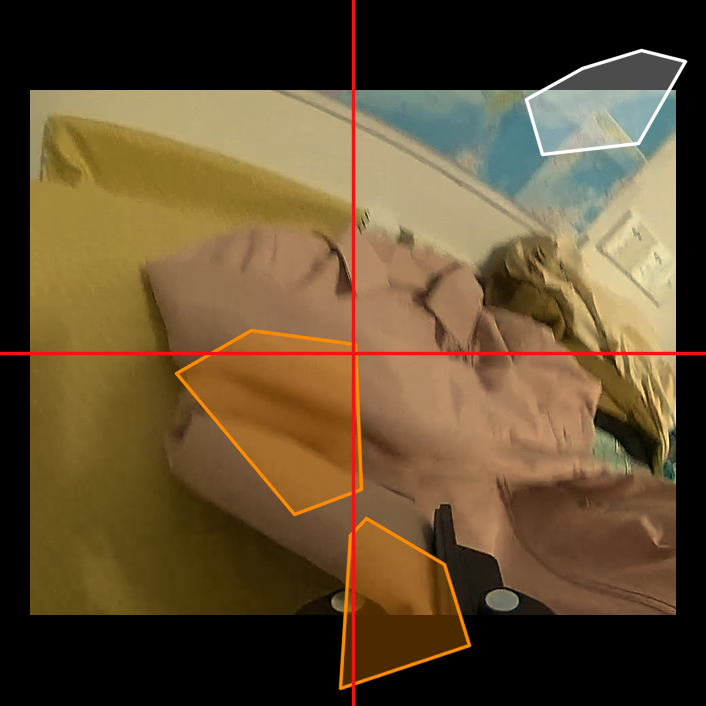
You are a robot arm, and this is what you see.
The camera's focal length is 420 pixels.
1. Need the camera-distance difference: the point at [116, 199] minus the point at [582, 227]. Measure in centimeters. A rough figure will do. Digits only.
-17
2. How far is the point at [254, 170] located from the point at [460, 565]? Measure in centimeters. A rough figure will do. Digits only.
45
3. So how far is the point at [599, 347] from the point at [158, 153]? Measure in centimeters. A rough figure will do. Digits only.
60
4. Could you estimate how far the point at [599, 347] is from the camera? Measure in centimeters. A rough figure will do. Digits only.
51
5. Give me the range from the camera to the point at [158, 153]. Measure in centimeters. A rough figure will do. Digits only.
39
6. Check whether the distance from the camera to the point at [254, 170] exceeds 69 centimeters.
No
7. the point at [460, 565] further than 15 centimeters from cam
No
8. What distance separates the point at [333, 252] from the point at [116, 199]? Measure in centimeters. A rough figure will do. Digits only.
25
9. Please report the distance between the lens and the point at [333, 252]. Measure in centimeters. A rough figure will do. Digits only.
40
